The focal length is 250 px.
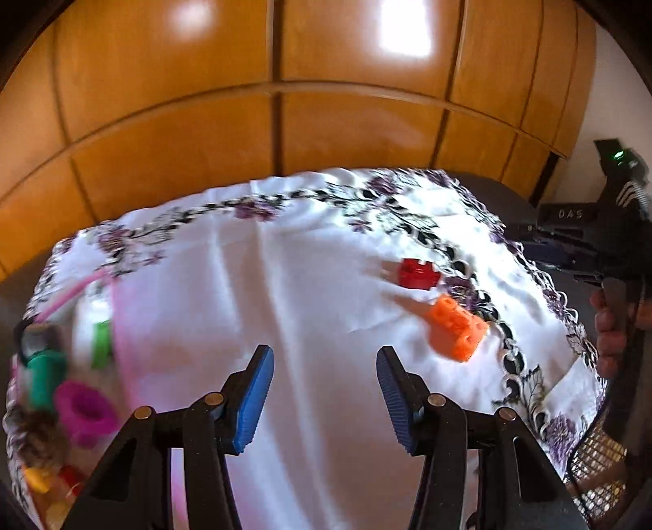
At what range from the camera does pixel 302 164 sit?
443 mm

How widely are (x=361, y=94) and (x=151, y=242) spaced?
431 millimetres

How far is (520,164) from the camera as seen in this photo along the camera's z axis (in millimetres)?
647

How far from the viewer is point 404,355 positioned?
0.663ft

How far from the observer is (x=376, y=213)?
338 millimetres

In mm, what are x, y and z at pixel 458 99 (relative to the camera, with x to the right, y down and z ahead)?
(320, -441, 409)

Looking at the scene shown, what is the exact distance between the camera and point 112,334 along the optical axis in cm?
17.8

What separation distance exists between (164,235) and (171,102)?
22.3 centimetres

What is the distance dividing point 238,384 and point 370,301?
177mm

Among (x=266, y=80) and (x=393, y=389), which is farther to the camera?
(x=266, y=80)

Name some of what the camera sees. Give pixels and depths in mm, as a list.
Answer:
- white cloth [310, 294]: 238 mm
- red block [418, 274]: 251 mm
- orange block [457, 328]: 207 mm

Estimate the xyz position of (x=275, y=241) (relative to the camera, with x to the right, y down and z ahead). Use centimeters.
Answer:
(-5.5, -4.9, 28.1)

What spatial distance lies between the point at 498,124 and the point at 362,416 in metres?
0.82

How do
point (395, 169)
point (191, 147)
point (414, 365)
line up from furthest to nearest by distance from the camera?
point (395, 169) → point (191, 147) → point (414, 365)

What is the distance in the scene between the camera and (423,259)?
28.7 cm

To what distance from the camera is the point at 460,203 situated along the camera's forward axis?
0.39 meters

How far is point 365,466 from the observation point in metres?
0.14

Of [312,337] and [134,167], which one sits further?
[134,167]
